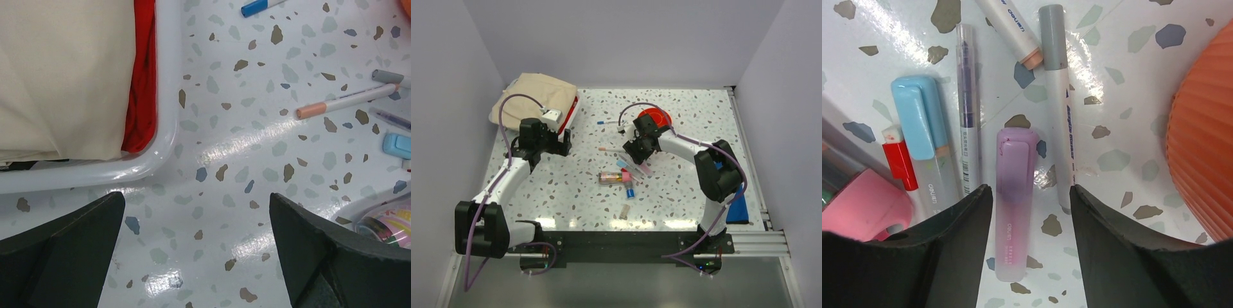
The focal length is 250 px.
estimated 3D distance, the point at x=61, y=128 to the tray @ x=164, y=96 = 6.8 centimeters
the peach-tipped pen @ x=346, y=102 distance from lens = 28.0 centimeters
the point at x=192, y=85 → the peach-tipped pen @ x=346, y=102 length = 17.6 centimeters
